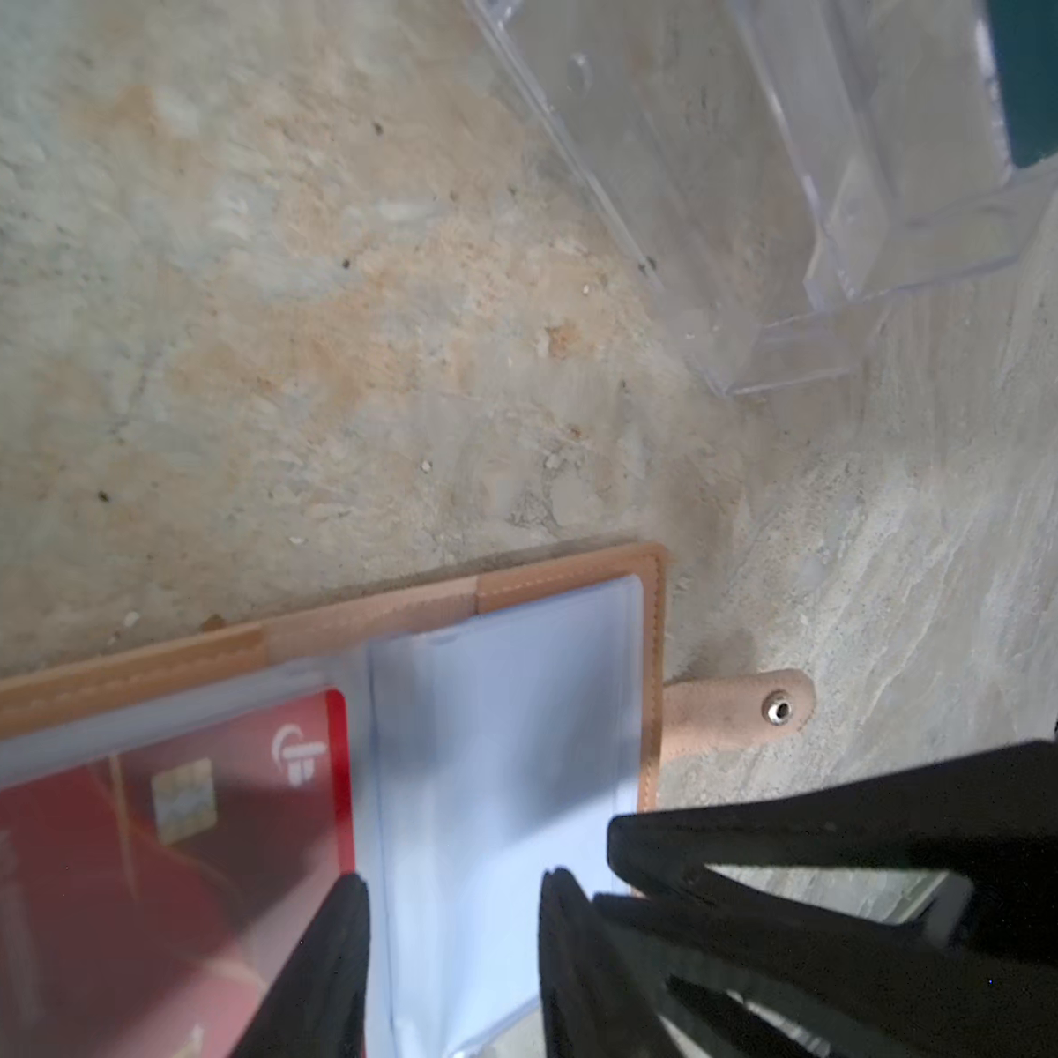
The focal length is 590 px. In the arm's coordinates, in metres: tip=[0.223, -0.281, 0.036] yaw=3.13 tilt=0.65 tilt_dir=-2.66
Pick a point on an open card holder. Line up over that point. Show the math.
Open card holder: at (551, 578)
Where the gripper would land: (371, 820)
Gap right in the image ≈ 0.048 m
Gap up in the image ≈ 0.040 m
Image right, in the arm's axes = (cos(yaw), sin(yaw)) = (cos(3.13), sin(3.13)) = (-1.000, 0.012)
Image up, in the arm's axes = (-sin(yaw), cos(yaw)) = (-0.012, -1.000)
Move = gap right × image right + gap up × image up = 0.048 × (-1.000, 0.012) + 0.040 × (-0.012, -1.000) = (-0.048, -0.039) m
Target = tip + move = (0.223, -0.281) + (-0.048, -0.039) = (0.175, -0.320) m
Distance to move = √((-0.048)² + (-0.039)²) = 0.062 m
Lined up already (within 0.02 m)? 0.062 ≥ 0.02, so no
